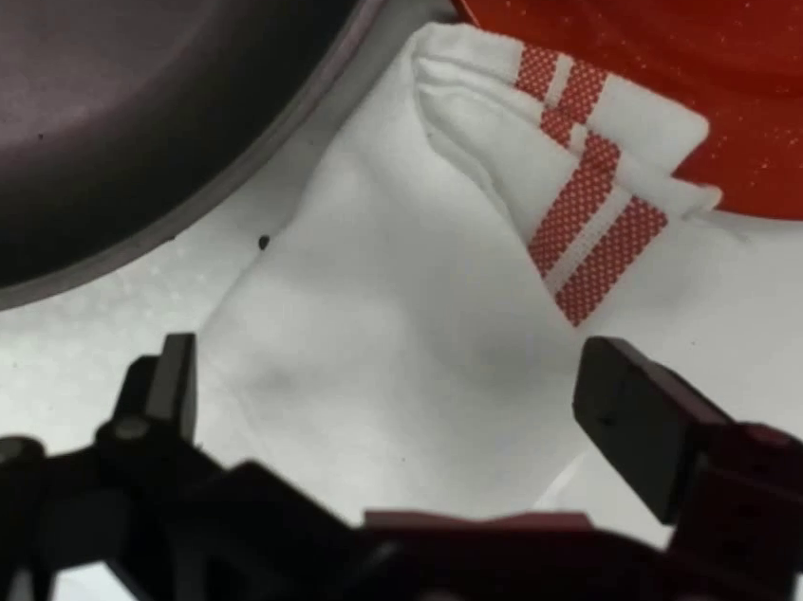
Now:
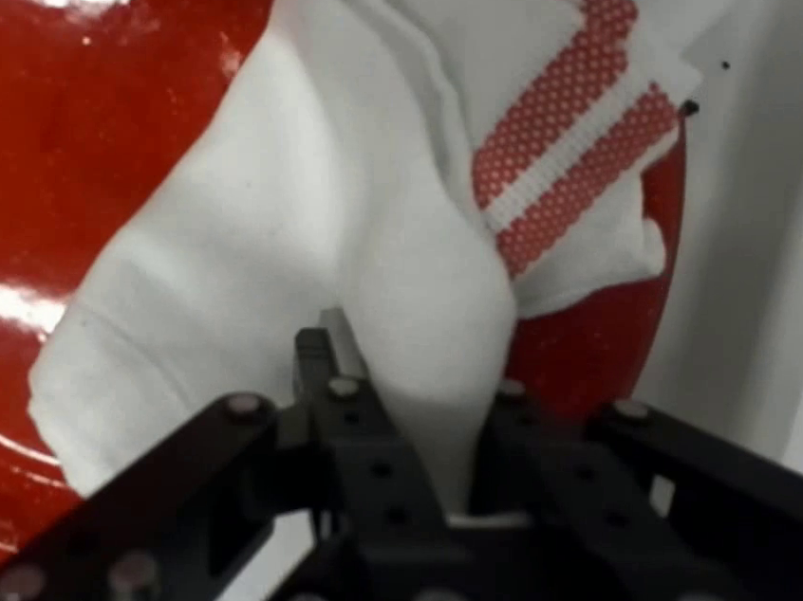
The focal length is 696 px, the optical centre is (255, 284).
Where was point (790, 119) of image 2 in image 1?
out of view
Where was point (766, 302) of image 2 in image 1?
out of view
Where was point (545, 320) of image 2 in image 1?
out of view
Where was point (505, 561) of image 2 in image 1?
on the gripper
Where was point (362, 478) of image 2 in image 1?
on the gripper
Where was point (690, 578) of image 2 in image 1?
on the gripper
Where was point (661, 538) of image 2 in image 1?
on the gripper
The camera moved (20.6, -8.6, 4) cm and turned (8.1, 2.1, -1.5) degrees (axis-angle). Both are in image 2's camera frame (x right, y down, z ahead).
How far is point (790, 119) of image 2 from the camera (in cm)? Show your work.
Same point in image 1: out of view, so can't triangulate
Depth by eye ≈ 17.4 cm
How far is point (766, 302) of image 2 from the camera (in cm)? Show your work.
Same point in image 1: out of view, so can't triangulate
Depth by eye ≈ 18.0 cm
